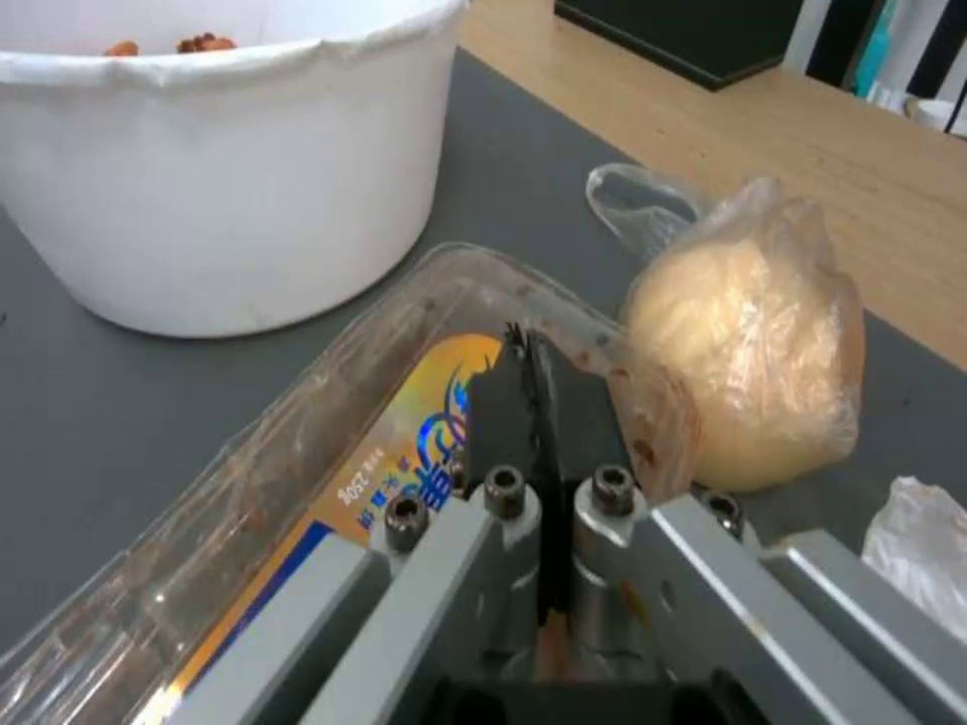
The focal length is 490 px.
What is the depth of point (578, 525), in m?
0.09
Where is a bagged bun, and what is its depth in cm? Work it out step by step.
Location: (746, 308)
Edge pixels: (682, 375), (856, 291)
Span in the image = √((856 - 682)² + (375 - 291)²) = 193 px
Real span ≈ 6.5 cm
Depth = focal length × real span / span in the image = 490 × 6.5 / 193 = 16.5 cm
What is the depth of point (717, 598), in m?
0.07
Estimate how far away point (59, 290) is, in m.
0.23
